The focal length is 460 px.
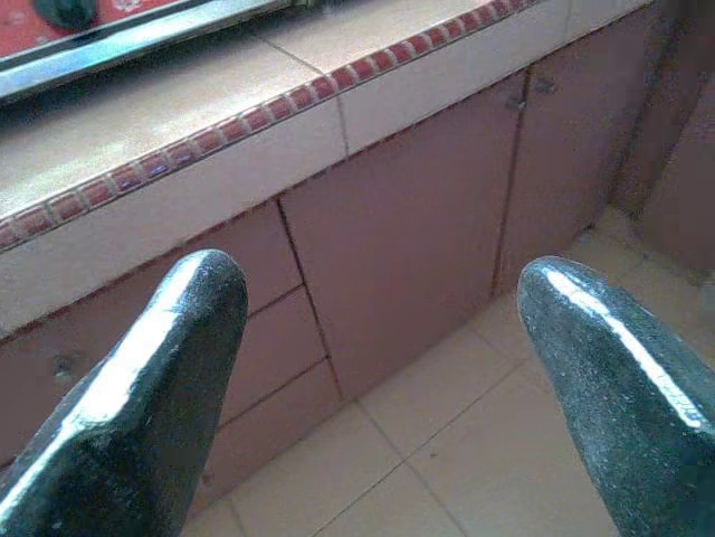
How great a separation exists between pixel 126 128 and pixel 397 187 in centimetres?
30.3

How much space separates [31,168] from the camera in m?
0.310

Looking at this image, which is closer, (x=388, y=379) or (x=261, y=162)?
(x=261, y=162)

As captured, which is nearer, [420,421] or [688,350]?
[688,350]

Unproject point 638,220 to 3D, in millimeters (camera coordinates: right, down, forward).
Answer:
(612, -102, 1003)

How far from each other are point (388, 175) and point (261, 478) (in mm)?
602

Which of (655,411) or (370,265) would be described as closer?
(655,411)

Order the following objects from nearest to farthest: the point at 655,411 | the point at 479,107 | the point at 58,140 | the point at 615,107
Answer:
the point at 655,411, the point at 58,140, the point at 479,107, the point at 615,107

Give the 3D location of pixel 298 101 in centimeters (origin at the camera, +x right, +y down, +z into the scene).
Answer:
(-4.9, -12.6, 34.4)

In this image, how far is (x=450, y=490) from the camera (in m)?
0.775

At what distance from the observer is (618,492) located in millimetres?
70

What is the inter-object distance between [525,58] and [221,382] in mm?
500

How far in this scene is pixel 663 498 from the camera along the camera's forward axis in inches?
2.41

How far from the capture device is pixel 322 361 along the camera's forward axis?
0.705 meters

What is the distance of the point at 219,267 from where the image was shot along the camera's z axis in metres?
0.090

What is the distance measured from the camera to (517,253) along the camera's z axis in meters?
0.900

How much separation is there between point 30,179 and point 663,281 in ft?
3.595

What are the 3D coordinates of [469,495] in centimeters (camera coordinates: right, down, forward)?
(18.2, 38.8, 76.8)

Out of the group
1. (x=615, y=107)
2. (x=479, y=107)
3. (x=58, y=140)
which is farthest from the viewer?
(x=615, y=107)

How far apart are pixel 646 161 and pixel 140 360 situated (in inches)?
42.47

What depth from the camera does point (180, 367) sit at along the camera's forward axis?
6.7 cm

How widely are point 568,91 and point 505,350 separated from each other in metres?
0.495

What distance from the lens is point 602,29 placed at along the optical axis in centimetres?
55.3
